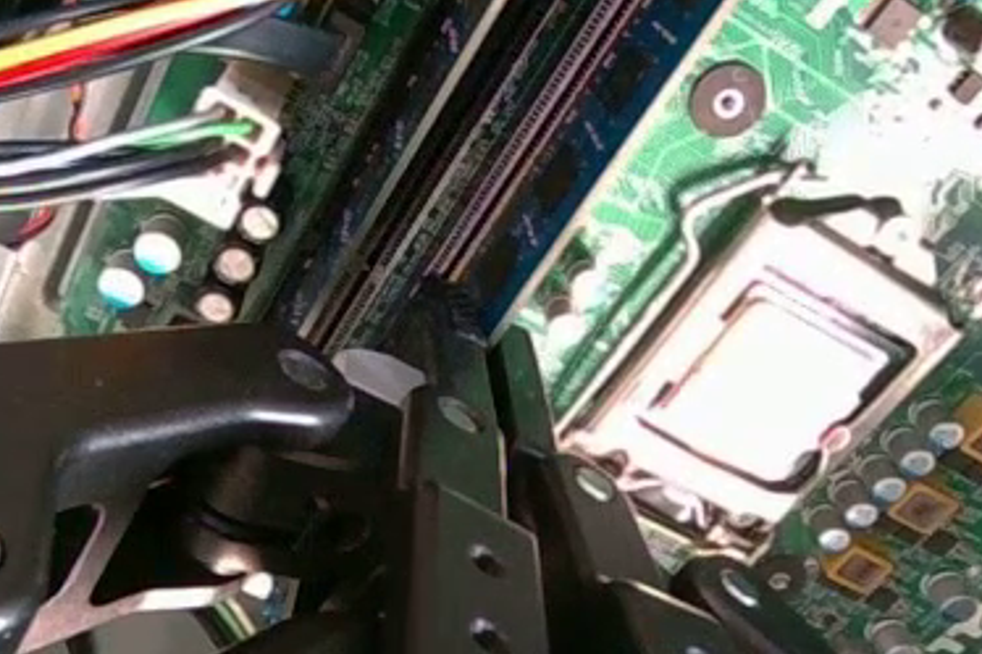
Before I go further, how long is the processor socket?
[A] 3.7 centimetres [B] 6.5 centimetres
B
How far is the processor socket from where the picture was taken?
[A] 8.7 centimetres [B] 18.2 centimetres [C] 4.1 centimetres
B
